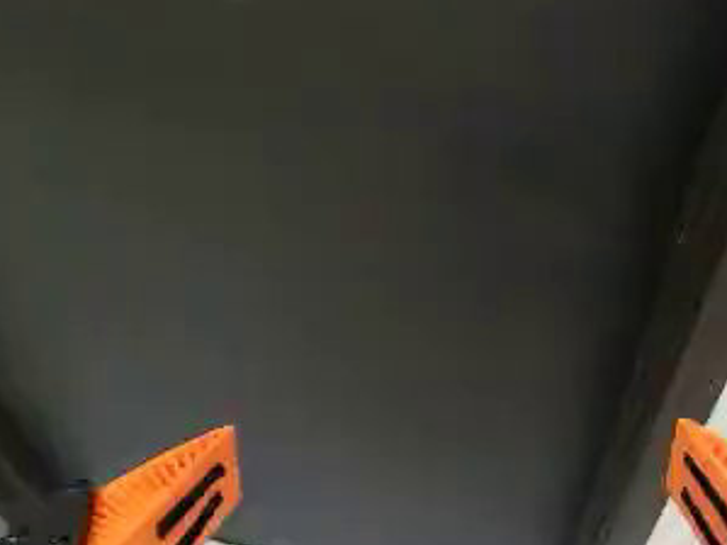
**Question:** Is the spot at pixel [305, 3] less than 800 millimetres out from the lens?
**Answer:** Yes

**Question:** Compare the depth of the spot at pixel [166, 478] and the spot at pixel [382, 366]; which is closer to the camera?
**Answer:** The spot at pixel [166, 478]

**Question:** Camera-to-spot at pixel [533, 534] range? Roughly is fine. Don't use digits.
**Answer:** Seven hundred nineteen millimetres

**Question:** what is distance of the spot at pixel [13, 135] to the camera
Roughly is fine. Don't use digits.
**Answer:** Five hundred ninety-nine millimetres

